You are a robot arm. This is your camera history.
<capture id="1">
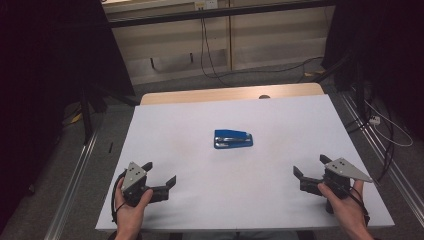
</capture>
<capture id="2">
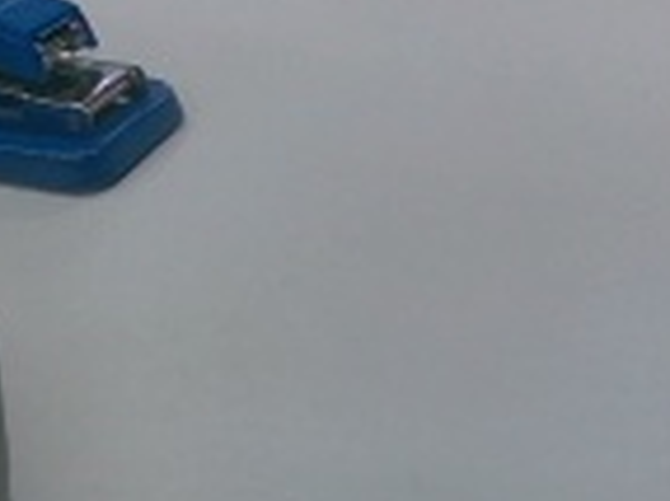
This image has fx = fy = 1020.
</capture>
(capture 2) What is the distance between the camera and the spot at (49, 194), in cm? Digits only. 27.0
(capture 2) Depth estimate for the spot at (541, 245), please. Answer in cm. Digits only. 23.5
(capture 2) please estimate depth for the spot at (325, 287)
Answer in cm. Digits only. 22.9
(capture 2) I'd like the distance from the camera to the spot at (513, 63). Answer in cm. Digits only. 31.4
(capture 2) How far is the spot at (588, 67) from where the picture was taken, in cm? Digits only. 30.7
